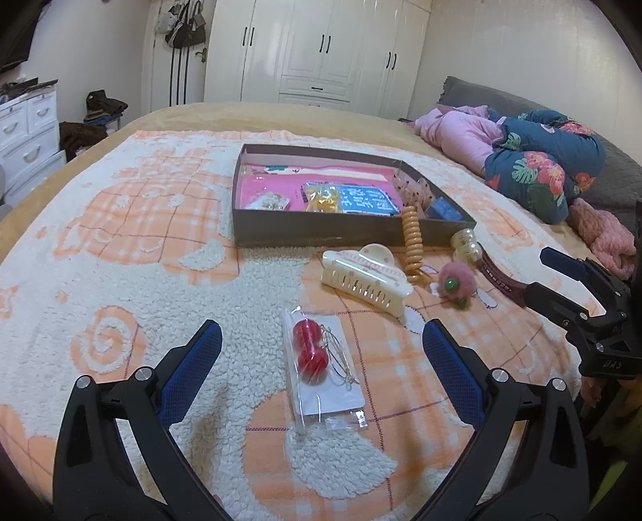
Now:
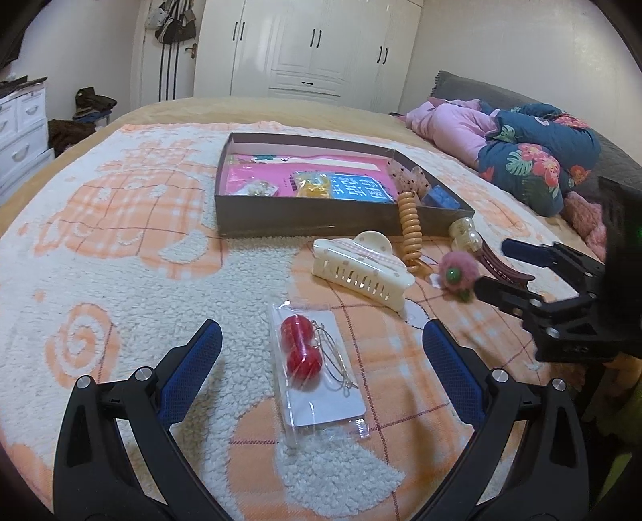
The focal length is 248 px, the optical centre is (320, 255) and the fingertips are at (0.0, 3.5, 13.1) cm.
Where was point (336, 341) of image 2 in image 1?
[341, 343]
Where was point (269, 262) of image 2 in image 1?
[282, 270]
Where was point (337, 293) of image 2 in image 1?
[343, 300]
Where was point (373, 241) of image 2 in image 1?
[377, 253]
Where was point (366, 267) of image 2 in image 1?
[370, 277]
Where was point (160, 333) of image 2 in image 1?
[184, 333]
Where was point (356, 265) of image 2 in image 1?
[360, 276]
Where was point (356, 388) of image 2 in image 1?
[357, 384]
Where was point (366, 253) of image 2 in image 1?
[370, 264]
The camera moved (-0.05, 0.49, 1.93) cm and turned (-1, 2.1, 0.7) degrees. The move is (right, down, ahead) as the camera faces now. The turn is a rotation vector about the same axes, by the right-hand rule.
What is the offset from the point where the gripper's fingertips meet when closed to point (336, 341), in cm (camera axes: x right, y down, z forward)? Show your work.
In image 1: (341, 343)
Lens distortion: small
With the camera's turn undone = (341, 343) rotated by (1, -2.1, -0.7) degrees = (333, 338)
Shift in x = 333 − 336 = -3 px, too small to triangulate
Estimated depth ≈ 13.4 cm
Right of the camera ≈ 0.9 cm
Down from the camera ≈ 4.9 cm
From the fingertips = (right, down, depth) − fingertips = (0.9, 4.9, 13.4) − (0.0, 3.5, 13.1) = (0.9, 1.4, 0.3) cm
Is that point where the fingertips would close? maybe
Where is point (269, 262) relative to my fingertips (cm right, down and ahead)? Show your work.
In image 1: (282, 270)
Lens distortion: small
With the camera's turn undone = (282, 270) rotated by (1, -2.1, -0.7) degrees = (273, 266)
Shift in x = 273 − 269 = 4 px, too small to triangulate
Estimated depth ≈ 18.8 cm
Right of the camera = (x − centre x) × depth / focal length = (269 − 320) × 18.8 / 248 = -3.9 cm
Down from the camera = (y − centre y) × depth / focal length = (262 − 255) × 18.8 / 248 = 0.5 cm
From the fingertips = (right, down, depth) − fingertips = (-3.9, 0.5, 18.8) − (0.0, 3.5, 13.1) = (-3.9, -3.0, 5.7) cm
Is that point where the fingertips would close? no
